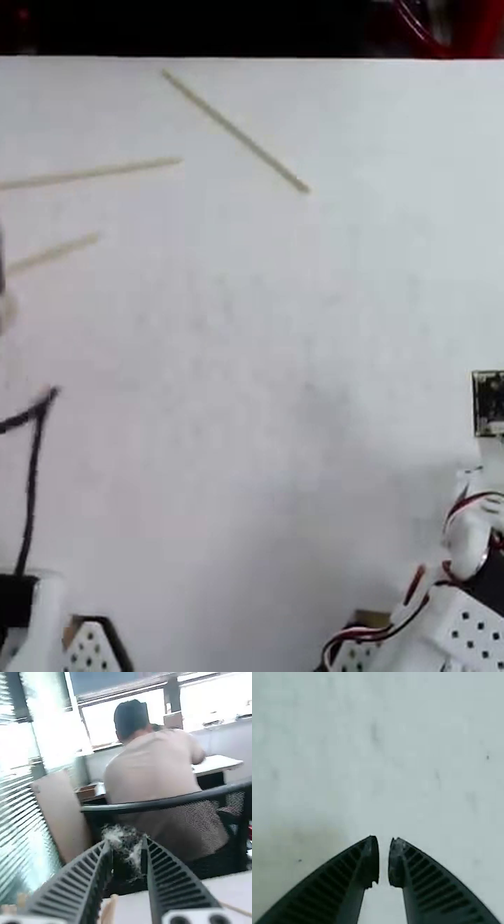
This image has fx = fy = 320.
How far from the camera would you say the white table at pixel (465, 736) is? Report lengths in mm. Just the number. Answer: 181
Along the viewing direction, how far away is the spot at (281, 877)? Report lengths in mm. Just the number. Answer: 139
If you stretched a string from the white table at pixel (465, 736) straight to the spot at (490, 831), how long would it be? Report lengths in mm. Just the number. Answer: 55
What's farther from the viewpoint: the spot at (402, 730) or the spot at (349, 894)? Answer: spot at (402, 730)
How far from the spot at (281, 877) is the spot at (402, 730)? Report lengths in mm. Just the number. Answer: 93
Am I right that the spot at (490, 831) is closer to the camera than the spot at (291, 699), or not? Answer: No.
